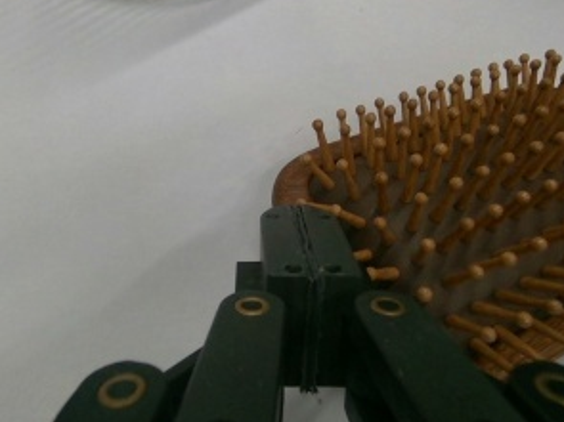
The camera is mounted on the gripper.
The actual distance between the spot at pixel (x=79, y=105) and the spot at pixel (x=471, y=214) is close to 14.0 centimetres.
The distance of the spot at pixel (x=547, y=203) from the spot at pixel (x=492, y=312) is about 3.3 centimetres.
In the real scene, the spot at pixel (x=157, y=354) and the spot at pixel (x=94, y=342) are separated by 1.8 centimetres, point to point.
The estimated depth of the spot at pixel (x=303, y=205) from the camera is 10.2 centimetres.
